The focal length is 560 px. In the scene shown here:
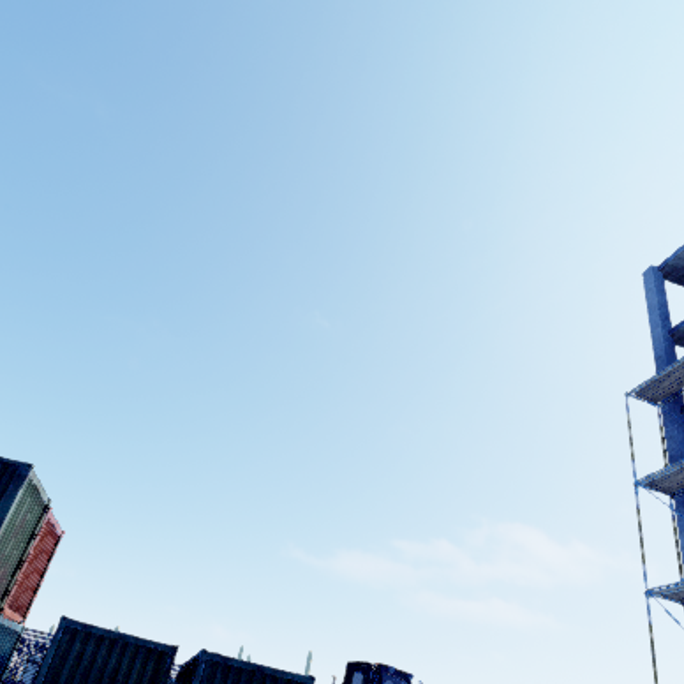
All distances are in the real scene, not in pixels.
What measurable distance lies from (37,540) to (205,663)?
6028 millimetres

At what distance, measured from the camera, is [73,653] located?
34.0 feet

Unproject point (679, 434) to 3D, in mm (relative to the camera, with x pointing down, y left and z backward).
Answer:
(3864, -13274, -22651)

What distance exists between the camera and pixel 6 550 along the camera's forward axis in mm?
11363

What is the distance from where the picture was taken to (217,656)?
35.4 ft

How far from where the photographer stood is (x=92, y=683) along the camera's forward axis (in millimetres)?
10254

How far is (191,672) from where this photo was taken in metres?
11.6

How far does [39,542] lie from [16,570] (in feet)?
5.65

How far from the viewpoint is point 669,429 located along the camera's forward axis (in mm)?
23162

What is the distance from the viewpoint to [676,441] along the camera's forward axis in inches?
888

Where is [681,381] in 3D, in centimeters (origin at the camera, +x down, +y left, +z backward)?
(174, -1298, -2227)

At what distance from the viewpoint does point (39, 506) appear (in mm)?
12752

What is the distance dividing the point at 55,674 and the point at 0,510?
339cm

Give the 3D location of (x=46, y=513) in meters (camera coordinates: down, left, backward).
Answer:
(4.47, 7.57, -13.68)

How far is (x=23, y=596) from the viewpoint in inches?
540
